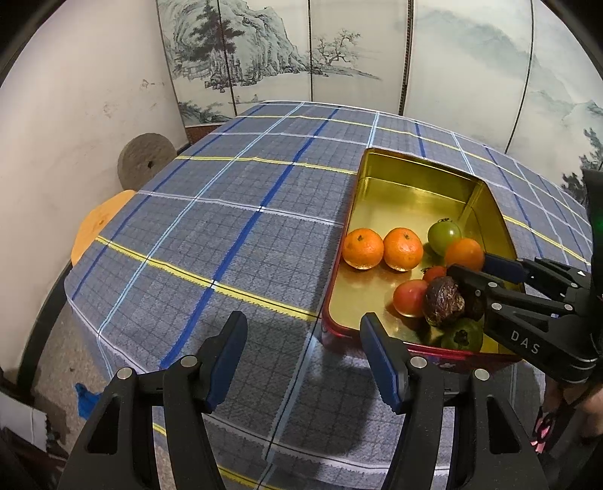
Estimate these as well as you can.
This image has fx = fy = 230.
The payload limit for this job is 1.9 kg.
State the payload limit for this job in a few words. 1.9 kg
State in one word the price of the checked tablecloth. Unknown
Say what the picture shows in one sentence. Black robotic grippers are near a gold-lined container of fruit on a table with a blue checked cloth, in front of panels painted with a landscape.
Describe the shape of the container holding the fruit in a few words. Rectangular with rounded corners
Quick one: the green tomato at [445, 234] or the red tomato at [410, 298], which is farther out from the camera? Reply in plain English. Farther: the green tomato
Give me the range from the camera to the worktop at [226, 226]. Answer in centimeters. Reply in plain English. I'd say 25 centimetres.
